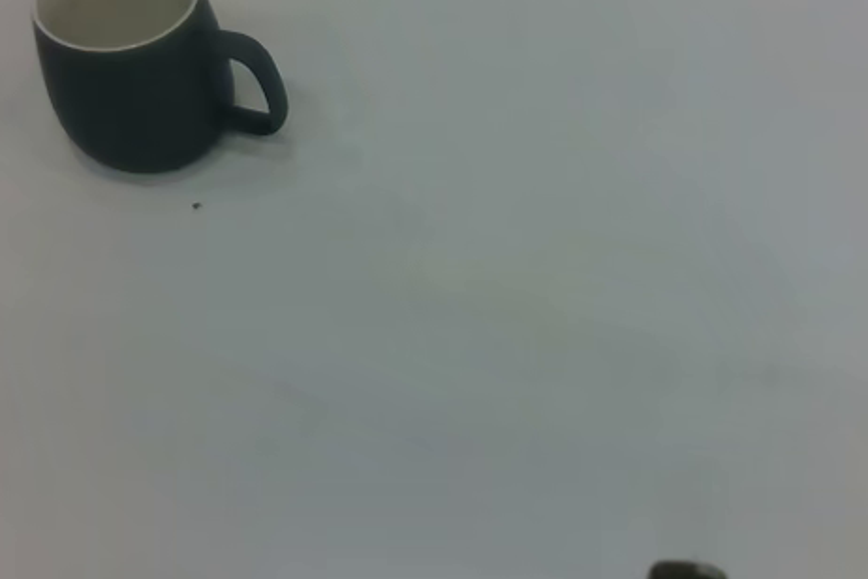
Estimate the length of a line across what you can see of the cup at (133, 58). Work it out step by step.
Actual size ≈ 9.1 cm
Endpoints: (47, 90), (216, 28)
Apparent size = sqrt((216 - 47)^2 + (90 - 28)^2) = 180 px
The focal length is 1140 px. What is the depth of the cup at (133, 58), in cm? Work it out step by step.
Depth = focal length * actual size / apparent size = 1140 * 9.1 / 180 = 57.6 cm
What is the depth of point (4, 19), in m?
0.659
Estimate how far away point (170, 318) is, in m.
0.550
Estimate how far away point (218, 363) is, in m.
0.536
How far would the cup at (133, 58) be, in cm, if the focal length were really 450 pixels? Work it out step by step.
Depth = focal length * actual size / apparent size = 450 * 9.1 / 180 = 22.8 cm
